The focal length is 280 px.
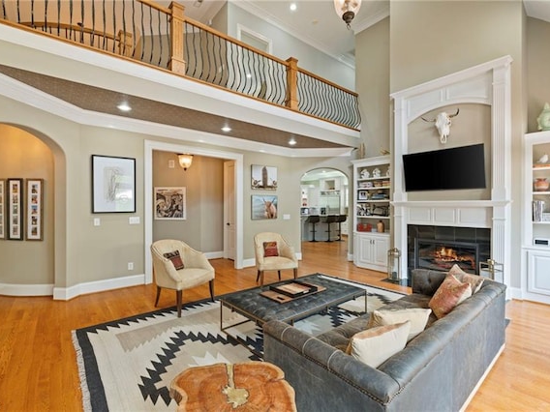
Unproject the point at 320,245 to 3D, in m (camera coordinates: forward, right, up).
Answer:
(9.59, 1.56, -1.33)

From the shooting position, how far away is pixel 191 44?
645 centimetres

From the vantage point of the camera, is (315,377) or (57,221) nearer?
(315,377)

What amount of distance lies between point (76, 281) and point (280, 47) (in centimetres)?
660

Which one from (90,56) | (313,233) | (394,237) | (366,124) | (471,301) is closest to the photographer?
(471,301)

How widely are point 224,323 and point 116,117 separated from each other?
358 cm

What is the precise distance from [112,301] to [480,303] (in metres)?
4.34

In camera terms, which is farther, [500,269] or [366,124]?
[366,124]

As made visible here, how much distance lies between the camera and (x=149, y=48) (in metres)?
6.78

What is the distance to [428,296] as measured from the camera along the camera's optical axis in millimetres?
3069

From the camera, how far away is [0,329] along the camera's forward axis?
3.02 meters

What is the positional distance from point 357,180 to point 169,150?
4169 millimetres

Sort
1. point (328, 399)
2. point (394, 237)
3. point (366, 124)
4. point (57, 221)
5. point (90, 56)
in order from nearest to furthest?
1. point (328, 399)
2. point (90, 56)
3. point (57, 221)
4. point (394, 237)
5. point (366, 124)

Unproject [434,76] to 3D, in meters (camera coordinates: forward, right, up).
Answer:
(5.01, 2.79, 2.27)

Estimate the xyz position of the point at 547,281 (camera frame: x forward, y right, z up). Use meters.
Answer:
(3.99, 3.77, -1.05)

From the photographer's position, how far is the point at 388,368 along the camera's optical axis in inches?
51.0

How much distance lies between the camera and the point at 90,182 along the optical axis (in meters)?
4.30

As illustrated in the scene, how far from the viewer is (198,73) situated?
6.44 metres

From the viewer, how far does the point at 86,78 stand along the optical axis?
3.11 m

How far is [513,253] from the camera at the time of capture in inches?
169

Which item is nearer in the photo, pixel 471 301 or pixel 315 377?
pixel 315 377

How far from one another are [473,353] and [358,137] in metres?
5.44

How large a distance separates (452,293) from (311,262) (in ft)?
14.8
